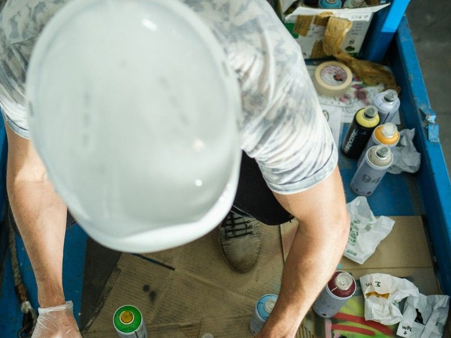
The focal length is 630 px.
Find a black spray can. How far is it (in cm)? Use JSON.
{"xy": [360, 131], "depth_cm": 137.8}
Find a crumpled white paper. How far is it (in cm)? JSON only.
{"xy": [365, 230], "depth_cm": 134.2}
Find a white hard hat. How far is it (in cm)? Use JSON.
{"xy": [135, 117], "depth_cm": 67.4}
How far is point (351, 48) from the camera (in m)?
1.56
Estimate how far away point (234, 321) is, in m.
1.31
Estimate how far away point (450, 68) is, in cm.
179.0
